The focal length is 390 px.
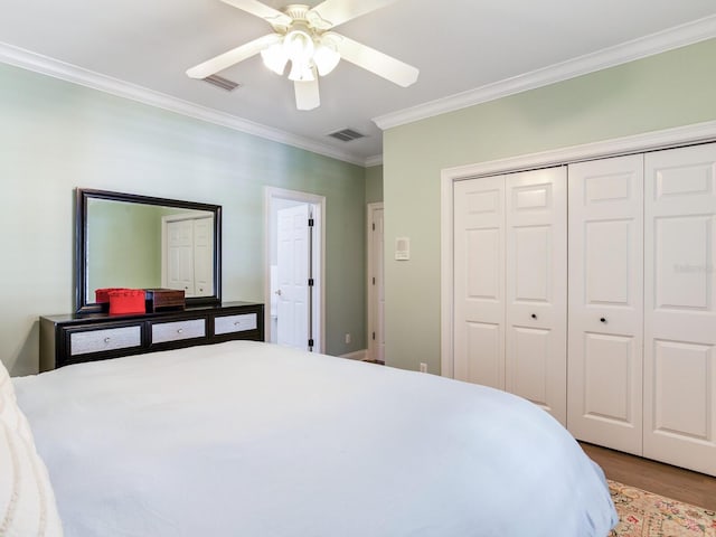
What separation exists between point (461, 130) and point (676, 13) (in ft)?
4.77

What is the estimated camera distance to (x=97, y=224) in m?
2.88

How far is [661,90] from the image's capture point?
2408 millimetres

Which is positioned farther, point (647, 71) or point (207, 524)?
point (647, 71)

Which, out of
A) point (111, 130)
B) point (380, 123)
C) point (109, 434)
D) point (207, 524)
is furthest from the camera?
point (380, 123)

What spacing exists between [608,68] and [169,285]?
361 centimetres

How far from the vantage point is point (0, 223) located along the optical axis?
2.49m

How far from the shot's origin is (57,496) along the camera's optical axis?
0.75 metres

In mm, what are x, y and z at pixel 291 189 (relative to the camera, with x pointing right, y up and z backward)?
(-720, 854, -4211)

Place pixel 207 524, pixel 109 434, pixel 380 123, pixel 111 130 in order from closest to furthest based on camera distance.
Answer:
1. pixel 207 524
2. pixel 109 434
3. pixel 111 130
4. pixel 380 123

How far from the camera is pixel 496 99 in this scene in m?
3.08

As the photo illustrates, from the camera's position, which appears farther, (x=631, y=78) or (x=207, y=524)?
(x=631, y=78)

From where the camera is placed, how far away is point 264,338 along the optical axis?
11.8ft

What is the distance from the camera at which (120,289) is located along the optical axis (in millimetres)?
2951

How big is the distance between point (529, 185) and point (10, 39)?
358 centimetres

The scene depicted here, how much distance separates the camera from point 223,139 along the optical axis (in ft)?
11.9

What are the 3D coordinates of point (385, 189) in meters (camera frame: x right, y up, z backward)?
(0.27, 0.77, -3.80)

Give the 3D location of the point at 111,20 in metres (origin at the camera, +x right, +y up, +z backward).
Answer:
(-1.41, 1.42, -2.22)

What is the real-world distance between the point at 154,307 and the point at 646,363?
11.2 feet

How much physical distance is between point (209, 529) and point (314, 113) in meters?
3.43

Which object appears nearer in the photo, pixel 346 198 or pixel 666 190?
pixel 666 190

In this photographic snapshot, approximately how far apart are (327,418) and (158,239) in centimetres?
267

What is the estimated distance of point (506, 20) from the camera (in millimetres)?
2217
